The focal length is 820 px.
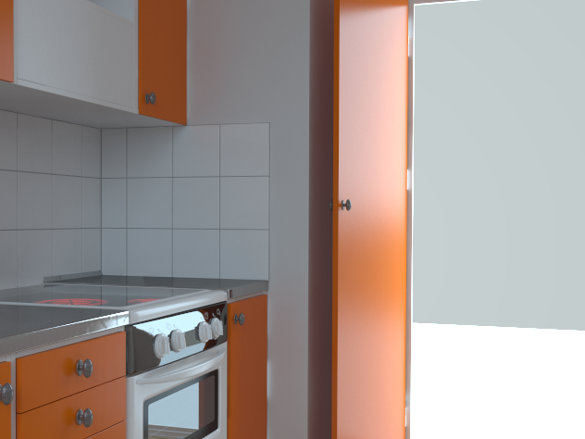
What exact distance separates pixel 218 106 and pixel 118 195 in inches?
20.0

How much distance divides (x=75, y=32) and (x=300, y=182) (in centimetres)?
92

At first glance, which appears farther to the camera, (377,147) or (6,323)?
(377,147)

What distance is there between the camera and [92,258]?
3.01 metres

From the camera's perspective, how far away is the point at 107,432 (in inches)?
72.4

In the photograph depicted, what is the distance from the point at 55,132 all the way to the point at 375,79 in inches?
47.4

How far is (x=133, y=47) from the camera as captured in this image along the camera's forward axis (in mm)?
2603

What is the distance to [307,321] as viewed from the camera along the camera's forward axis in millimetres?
2824

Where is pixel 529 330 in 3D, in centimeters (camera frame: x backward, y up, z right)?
(-1587, -213, 458)

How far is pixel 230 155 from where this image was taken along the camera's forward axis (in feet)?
9.52

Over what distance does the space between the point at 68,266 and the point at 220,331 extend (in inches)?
30.6

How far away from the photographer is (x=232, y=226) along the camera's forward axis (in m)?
2.90

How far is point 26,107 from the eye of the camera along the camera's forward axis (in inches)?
97.7

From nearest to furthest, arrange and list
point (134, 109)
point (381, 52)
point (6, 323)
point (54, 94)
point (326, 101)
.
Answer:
point (6, 323) < point (54, 94) < point (134, 109) < point (326, 101) < point (381, 52)

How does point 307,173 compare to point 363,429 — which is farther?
point 363,429

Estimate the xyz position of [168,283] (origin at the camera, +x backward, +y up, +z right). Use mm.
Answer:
(-2680, -211, -406)

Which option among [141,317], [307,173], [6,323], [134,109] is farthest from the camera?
[307,173]

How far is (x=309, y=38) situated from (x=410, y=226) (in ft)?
3.66

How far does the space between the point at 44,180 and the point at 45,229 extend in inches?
6.5

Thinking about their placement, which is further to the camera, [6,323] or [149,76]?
[149,76]

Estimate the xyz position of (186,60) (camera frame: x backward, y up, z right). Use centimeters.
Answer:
(-294, 57, -38)

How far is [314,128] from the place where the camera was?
288cm

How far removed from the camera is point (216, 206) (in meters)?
2.92
